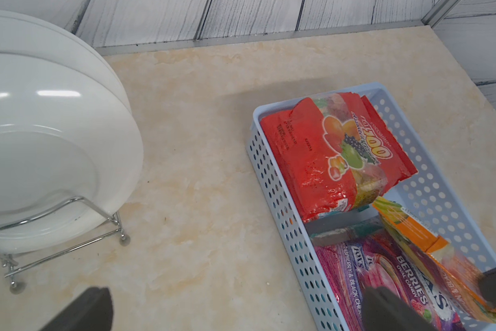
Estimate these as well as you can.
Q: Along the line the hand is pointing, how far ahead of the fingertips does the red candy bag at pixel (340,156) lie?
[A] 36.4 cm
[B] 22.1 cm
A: B
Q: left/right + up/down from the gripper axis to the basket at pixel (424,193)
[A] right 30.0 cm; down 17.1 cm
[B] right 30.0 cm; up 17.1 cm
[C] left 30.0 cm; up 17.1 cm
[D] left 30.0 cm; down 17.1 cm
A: A
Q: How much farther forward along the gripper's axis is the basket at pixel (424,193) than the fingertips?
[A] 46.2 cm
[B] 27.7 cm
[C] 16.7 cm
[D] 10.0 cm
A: B
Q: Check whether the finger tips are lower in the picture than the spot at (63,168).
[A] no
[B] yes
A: B
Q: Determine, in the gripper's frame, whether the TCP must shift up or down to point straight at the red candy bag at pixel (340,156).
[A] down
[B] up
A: A
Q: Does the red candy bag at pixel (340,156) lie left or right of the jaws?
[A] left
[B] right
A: B
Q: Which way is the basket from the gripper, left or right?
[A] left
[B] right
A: B
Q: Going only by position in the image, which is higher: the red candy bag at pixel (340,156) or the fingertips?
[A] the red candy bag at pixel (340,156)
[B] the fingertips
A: A
